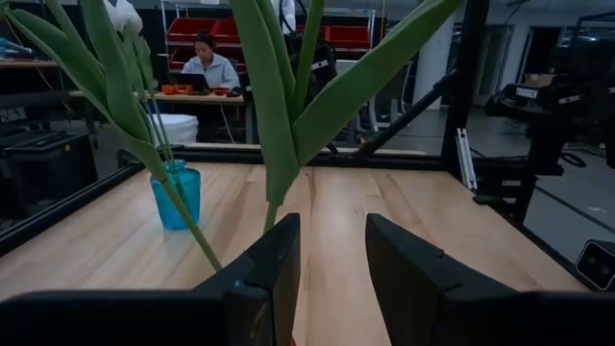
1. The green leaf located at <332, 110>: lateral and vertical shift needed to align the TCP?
0.002 metres left; 0.040 metres up
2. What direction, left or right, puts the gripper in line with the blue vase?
left
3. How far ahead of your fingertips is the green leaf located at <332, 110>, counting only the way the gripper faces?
0.013 metres
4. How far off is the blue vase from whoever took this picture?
0.458 metres
